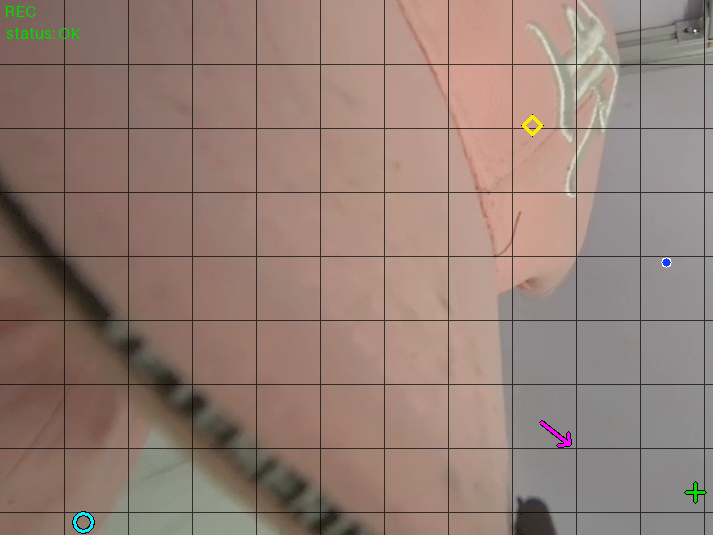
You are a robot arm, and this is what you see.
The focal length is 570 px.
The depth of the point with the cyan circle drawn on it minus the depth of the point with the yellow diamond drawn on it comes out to 0.10 meters.
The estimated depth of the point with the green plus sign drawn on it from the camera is 0.40 meters.
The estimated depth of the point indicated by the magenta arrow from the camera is 0.46 meters.
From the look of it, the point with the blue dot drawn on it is 0.47 meters from the camera.
